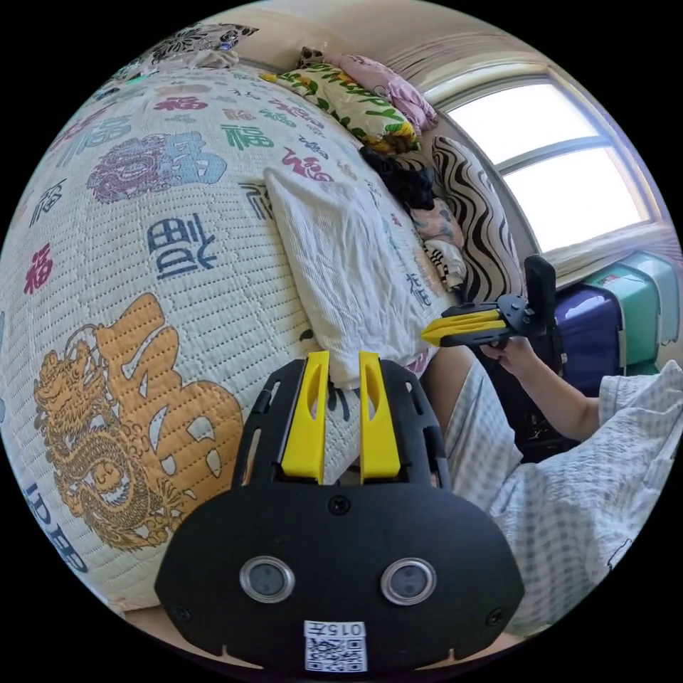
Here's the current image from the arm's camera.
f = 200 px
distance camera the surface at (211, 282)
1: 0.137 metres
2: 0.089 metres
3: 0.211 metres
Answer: 1
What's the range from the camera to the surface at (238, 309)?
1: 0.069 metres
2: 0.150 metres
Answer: 2
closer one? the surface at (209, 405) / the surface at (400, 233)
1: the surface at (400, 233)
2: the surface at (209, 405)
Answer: 2
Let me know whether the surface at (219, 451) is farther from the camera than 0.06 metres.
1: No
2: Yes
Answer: 2
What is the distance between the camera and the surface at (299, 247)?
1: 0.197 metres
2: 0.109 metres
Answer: 1
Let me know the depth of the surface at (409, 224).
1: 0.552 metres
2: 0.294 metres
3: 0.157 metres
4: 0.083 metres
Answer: 1
